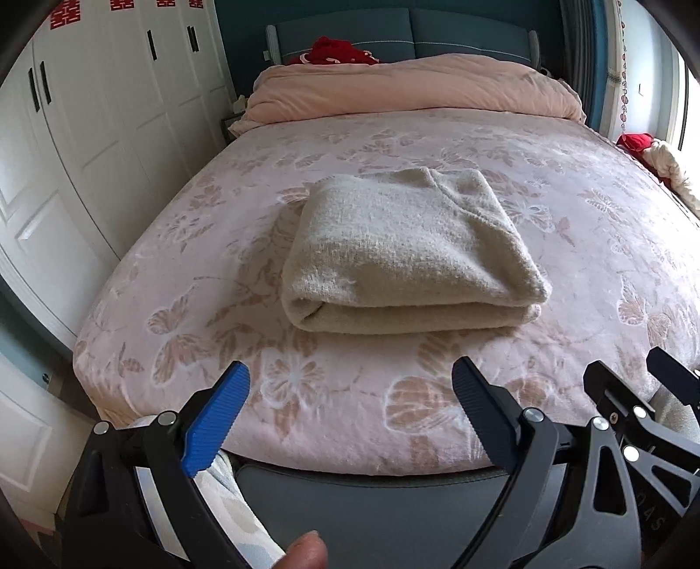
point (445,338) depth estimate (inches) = 9.1
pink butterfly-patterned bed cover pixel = (568,245)
